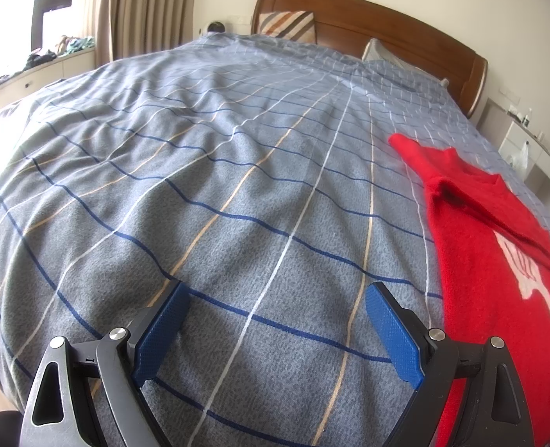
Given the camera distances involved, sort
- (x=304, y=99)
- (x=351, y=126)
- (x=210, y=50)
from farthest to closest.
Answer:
(x=210, y=50), (x=304, y=99), (x=351, y=126)

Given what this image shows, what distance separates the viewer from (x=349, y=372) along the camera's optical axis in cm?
9.0

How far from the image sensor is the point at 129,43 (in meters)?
1.140

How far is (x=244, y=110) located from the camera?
0.278m

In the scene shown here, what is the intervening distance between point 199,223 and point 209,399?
95mm

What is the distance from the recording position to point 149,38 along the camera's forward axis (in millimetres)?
1290

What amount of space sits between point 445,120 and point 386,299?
39.57 inches

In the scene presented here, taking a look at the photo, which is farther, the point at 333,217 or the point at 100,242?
the point at 333,217

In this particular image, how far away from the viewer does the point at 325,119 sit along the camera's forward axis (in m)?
0.304

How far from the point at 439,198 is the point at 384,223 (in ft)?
0.312

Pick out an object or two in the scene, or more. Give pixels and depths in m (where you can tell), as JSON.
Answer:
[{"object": "small red knitted sweater", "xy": [486, 255]}, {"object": "grey checked bedcover", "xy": [220, 193], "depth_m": 0.158}, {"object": "cluttered window ledge", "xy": [45, 56]}]

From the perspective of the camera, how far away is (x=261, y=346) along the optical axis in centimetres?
9.5

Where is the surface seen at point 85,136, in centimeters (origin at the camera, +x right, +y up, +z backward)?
(-20.4, 9.2, -18.6)

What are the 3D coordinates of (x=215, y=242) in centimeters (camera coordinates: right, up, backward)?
(-3.2, -1.0, -12.8)

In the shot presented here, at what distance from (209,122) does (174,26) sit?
2170 mm

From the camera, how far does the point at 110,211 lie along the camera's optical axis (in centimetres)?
12.9

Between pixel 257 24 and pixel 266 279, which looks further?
pixel 257 24

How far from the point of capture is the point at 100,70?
383mm
